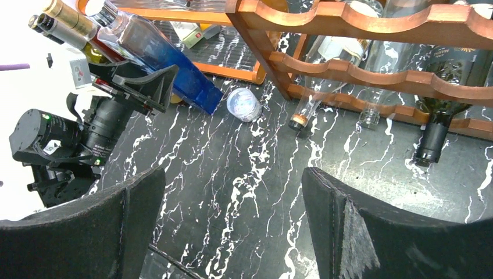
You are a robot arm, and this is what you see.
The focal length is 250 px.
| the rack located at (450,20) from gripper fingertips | 21.0 centimetres |
